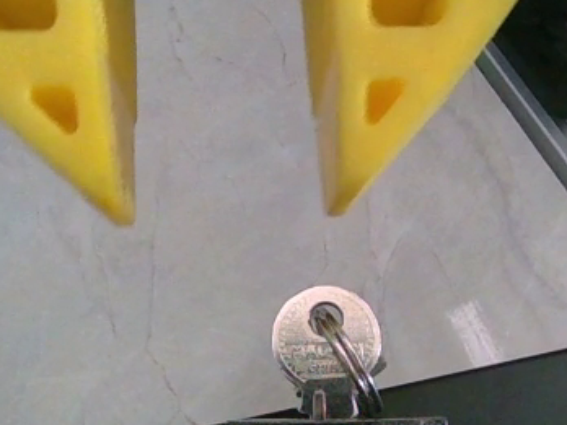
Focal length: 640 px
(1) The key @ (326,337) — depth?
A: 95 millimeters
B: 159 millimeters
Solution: A
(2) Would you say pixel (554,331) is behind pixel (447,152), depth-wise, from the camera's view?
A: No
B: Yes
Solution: A
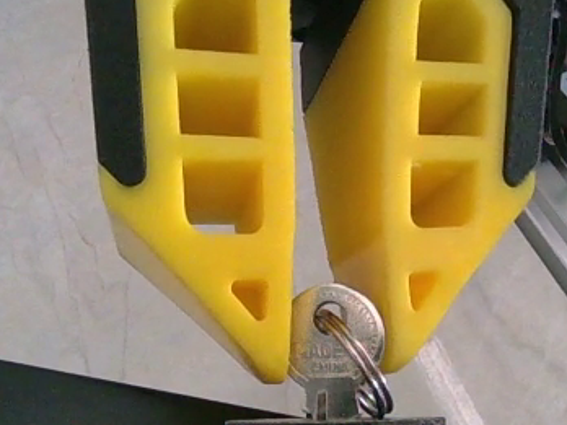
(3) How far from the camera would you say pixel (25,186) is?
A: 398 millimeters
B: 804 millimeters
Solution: A
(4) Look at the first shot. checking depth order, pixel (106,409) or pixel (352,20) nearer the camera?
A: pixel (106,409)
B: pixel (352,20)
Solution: B
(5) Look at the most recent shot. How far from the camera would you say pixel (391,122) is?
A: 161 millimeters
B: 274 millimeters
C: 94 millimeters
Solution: C
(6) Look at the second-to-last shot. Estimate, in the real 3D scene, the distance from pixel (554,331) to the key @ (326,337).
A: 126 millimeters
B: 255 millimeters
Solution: B
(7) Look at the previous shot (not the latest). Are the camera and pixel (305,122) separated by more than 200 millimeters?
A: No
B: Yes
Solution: B
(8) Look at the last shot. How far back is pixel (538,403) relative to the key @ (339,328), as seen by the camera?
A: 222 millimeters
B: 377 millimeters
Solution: A
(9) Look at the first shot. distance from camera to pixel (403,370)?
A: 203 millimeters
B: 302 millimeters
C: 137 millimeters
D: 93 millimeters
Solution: B
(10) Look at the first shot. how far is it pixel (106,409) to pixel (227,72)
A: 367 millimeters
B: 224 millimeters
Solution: B
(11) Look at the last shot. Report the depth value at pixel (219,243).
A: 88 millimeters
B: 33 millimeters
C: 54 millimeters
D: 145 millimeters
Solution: A
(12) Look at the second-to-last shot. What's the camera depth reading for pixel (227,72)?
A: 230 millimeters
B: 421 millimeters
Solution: B
